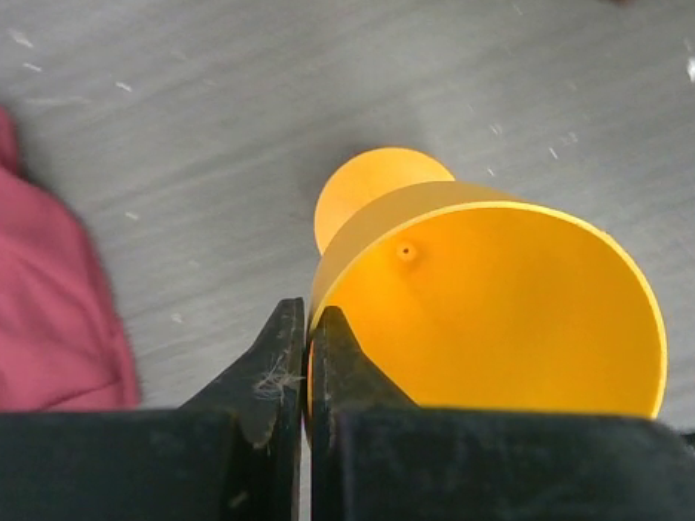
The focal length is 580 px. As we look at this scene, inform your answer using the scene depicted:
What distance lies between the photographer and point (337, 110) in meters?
0.32

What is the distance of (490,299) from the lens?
18.1 centimetres

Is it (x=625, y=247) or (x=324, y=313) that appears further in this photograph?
(x=625, y=247)

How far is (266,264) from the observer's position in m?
0.33

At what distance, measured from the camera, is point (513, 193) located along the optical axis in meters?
0.32

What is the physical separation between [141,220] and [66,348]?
8.4 cm

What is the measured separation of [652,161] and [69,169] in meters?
0.33

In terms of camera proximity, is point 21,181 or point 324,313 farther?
point 21,181

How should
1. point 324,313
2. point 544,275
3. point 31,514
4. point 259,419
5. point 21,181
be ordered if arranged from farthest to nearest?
1. point 21,181
2. point 544,275
3. point 324,313
4. point 259,419
5. point 31,514

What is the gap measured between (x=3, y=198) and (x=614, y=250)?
303 mm

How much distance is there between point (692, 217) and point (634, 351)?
0.743 ft

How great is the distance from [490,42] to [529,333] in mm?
200

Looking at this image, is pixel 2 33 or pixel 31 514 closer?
pixel 31 514

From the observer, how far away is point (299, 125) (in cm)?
32.1

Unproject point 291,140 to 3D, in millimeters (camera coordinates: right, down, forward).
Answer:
(-31, -67, 322)

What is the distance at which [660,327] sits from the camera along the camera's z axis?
0.13 metres

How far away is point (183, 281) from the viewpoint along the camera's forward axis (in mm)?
336

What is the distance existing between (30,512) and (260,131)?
1.004 feet

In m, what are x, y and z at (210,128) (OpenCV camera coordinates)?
(-0.078, -0.075, 0.323)

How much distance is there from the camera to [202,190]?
1.077 feet

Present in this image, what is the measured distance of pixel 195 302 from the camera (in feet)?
1.11

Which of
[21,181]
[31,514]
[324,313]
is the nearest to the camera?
[31,514]

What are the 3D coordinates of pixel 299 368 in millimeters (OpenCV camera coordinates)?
(-9, 20, 106)
